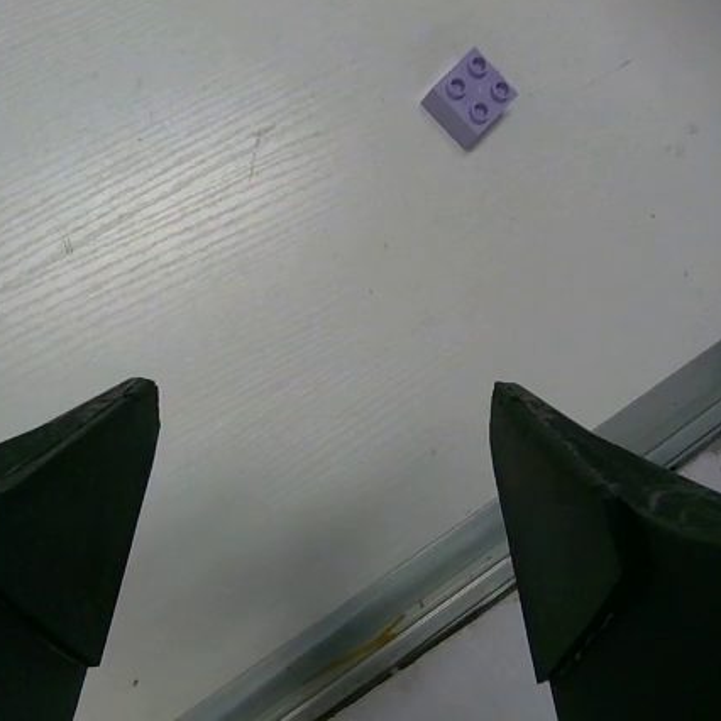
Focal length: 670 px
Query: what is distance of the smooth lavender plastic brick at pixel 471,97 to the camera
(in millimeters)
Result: ~317 millimeters.
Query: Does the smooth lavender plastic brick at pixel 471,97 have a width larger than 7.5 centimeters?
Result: No.
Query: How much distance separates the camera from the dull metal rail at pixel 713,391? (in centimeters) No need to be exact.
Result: ~36 centimeters.
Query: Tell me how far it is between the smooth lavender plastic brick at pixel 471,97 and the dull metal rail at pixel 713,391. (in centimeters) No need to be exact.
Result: ~21 centimeters.
